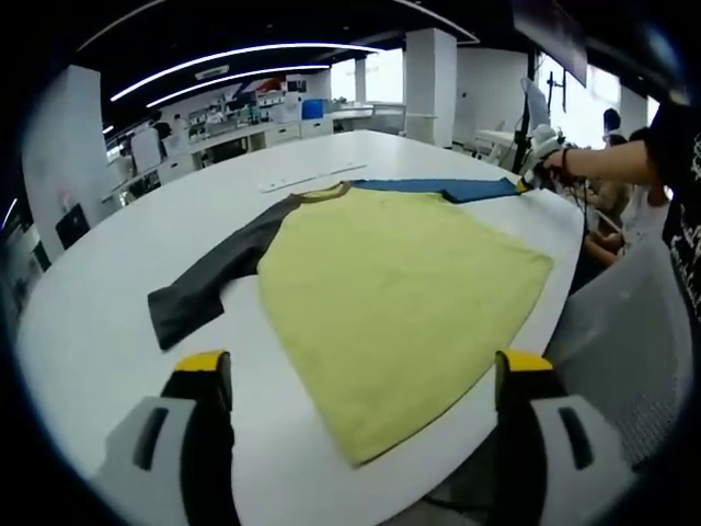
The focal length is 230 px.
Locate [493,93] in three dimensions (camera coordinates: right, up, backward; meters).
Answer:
(2.710, 3.365, -3.216)

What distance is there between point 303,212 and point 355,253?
15.3 centimetres

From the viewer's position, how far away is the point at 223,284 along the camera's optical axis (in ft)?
0.868

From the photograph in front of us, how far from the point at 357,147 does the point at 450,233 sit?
0.639 meters

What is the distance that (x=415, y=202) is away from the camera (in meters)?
0.422

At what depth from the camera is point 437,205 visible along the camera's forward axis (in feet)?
1.354

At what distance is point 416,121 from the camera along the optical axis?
3415 millimetres

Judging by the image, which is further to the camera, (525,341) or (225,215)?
(225,215)

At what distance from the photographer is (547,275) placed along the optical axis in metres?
0.257

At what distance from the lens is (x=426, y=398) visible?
0.511 feet

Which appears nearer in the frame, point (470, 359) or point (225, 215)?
point (470, 359)

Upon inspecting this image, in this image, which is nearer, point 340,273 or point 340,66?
point 340,273

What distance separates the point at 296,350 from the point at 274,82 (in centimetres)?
729.5

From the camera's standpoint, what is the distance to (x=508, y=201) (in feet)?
1.488

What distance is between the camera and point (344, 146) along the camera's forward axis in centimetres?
84.7

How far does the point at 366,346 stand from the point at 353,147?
0.819 m

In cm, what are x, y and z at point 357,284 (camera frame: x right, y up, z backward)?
(-0.3, -2.9, -26.0)
